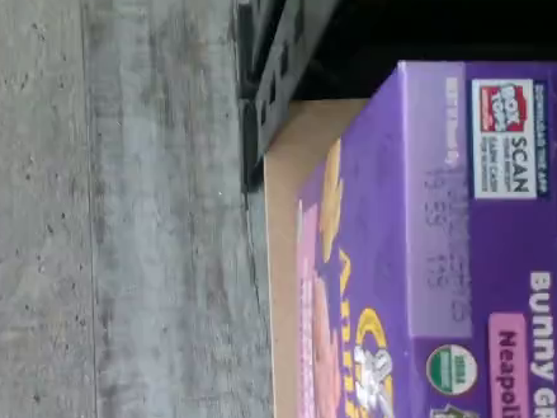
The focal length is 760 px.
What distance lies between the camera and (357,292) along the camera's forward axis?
0.20 m

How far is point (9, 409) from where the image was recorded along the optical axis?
397 millimetres

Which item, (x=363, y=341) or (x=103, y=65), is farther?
(x=103, y=65)

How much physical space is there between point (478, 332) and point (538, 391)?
16 mm

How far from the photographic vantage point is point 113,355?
408 millimetres

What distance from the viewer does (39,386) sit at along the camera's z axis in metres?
0.40

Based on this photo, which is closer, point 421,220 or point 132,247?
point 421,220

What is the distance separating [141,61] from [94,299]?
0.14 m

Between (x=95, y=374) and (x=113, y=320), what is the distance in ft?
0.10

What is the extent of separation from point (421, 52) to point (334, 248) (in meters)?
0.12

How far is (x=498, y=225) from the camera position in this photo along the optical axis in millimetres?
157

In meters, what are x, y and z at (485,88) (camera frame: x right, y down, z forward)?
(0.042, -0.025, 0.162)

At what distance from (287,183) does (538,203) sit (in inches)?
8.13

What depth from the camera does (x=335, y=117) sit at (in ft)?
1.20

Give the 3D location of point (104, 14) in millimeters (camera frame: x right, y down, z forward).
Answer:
(-99, -110, 436)

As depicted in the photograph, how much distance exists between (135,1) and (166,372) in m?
0.21

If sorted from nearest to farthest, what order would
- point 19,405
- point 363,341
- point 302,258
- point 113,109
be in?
1. point 363,341
2. point 302,258
3. point 19,405
4. point 113,109

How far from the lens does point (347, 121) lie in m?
0.37

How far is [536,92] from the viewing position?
16.2cm

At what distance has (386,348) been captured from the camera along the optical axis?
0.17 m

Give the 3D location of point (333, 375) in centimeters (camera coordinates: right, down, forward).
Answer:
(1.7, 5.0, 23.1)

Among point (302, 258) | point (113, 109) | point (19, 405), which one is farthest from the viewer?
point (113, 109)

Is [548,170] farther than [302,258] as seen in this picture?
No
